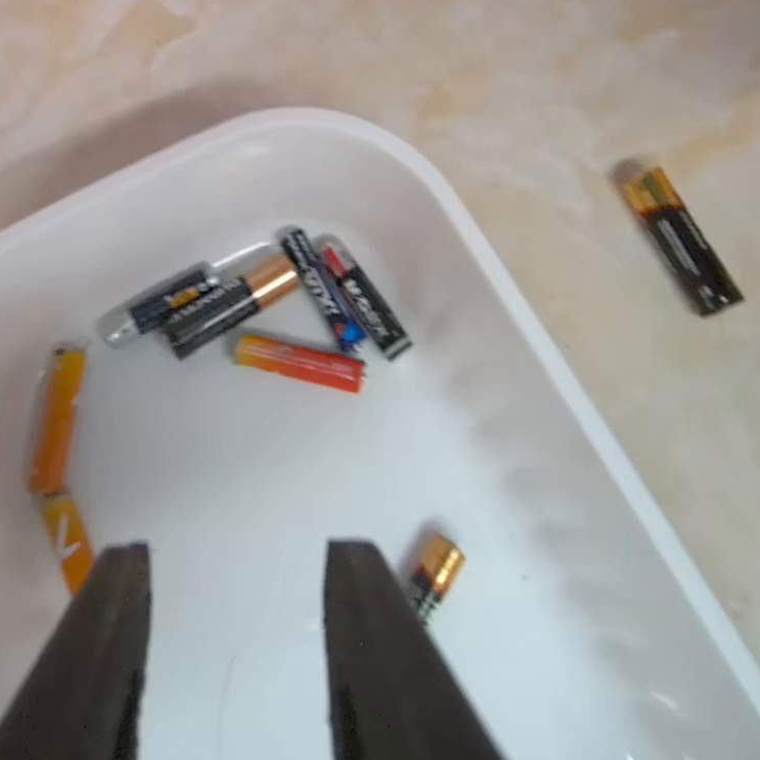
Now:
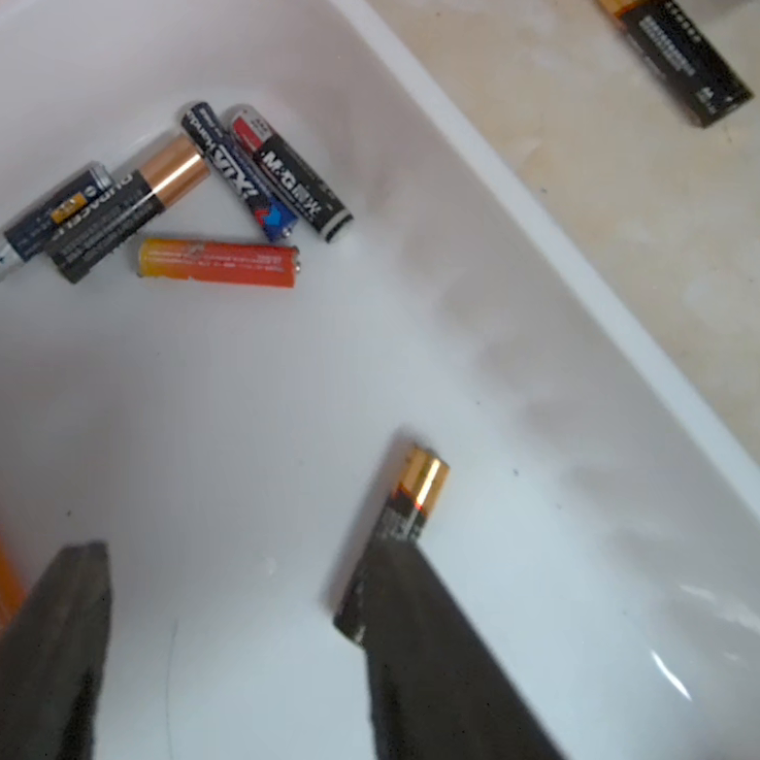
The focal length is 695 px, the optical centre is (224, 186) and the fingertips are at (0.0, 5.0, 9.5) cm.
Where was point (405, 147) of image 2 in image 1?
[464, 298]
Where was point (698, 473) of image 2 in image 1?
[674, 598]
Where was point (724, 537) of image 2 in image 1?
[690, 653]
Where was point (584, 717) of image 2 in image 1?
out of view
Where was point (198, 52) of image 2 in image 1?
[305, 192]
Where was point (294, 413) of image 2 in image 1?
[346, 496]
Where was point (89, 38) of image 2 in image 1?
[232, 177]
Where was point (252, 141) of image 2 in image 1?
[337, 268]
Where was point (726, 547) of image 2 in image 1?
[689, 665]
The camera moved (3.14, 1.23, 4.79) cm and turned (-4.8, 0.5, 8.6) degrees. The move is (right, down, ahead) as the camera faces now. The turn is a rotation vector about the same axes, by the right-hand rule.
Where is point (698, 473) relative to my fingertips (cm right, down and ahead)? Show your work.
Same point in image 1: (674, 598)
Lens distortion: small, but non-square pixels can throw off triangulation
Estimated depth ≈ 11.7 cm
Right of the camera ≈ 8.0 cm
Down from the camera ≈ 4.5 cm
Offset = (right, down, depth) - fingertips = (8.0, 4.5, 11.7) - (0.0, 5.0, 9.5) = (8.0, -0.5, 2.2) cm
Between the fingers? no
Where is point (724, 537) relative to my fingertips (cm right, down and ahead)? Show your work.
Same point in image 1: (690, 653)
Lens distortion: small, but non-square pixels can throw off triangulation
Estimated depth ≈ 12.0 cm
Right of the camera ≈ 8.6 cm
Down from the camera ≈ 5.7 cm
Offset = (right, down, depth) - fingertips = (8.6, 5.7, 12.0) - (0.0, 5.0, 9.5) = (8.6, 0.7, 2.5) cm
Between the fingers? no
